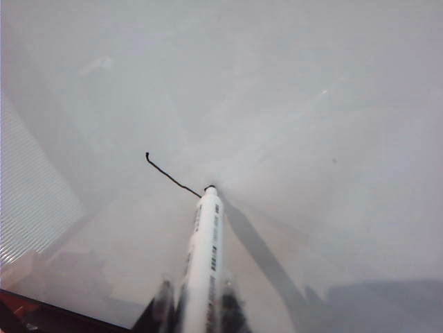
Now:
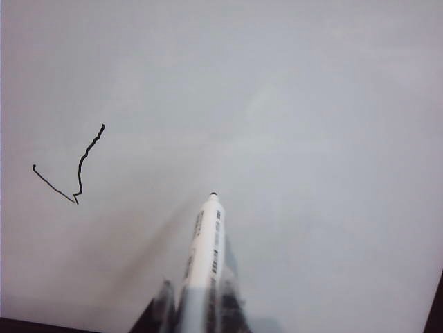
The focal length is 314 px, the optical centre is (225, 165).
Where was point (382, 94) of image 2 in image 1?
out of view
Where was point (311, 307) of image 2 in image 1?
out of view
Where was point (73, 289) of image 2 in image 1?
hidden
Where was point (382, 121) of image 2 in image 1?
out of view
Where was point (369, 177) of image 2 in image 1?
out of view
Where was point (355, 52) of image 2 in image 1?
out of view
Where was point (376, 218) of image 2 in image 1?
out of view
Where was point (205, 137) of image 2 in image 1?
out of view
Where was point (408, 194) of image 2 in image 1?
out of view
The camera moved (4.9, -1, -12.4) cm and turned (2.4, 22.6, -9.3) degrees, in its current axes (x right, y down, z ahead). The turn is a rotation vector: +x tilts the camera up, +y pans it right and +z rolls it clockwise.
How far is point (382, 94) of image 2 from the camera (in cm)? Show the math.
Match in image 1: out of view, so can't triangulate
Estimated depth ≈ 20.2 cm
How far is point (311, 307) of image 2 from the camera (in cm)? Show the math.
Match in image 1: out of view, so can't triangulate
Estimated depth ≈ 29.7 cm
